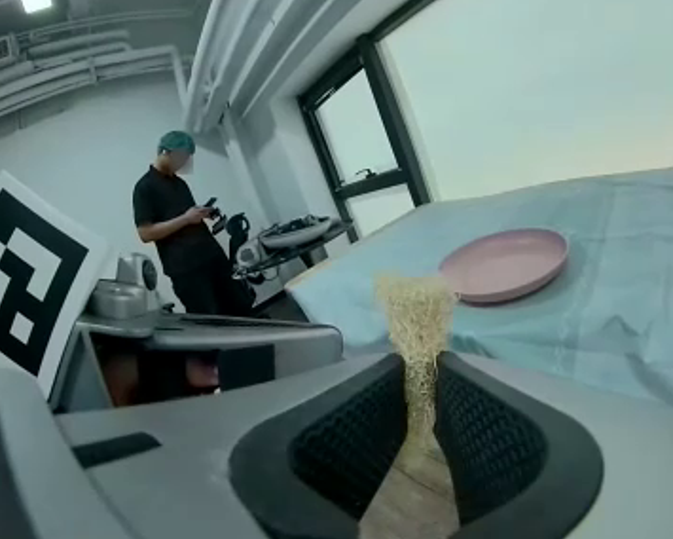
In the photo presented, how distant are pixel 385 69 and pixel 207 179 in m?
2.04

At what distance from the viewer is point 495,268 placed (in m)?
0.49

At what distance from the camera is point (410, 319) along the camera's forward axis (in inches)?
4.27

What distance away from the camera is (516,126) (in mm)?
1025

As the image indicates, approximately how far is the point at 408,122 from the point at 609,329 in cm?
161.7

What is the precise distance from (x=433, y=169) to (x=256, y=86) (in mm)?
1700

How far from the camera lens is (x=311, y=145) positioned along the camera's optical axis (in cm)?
233.1

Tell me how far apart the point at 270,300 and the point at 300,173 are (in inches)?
56.84

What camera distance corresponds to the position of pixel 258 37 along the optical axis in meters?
1.42

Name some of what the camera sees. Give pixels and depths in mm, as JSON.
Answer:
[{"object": "sponge", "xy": [414, 298], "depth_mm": 109}]

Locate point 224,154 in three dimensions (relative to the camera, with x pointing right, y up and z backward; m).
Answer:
(-1.183, 1.111, -2.813)

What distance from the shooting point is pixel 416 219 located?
1.13 m

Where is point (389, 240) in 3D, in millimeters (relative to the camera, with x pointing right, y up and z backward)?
(187, 103, -1014)

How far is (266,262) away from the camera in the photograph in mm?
1781

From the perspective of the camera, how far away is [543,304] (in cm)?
34.1

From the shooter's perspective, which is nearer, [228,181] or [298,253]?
[298,253]

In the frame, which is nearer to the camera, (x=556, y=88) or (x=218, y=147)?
(x=556, y=88)

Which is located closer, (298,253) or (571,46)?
(571,46)
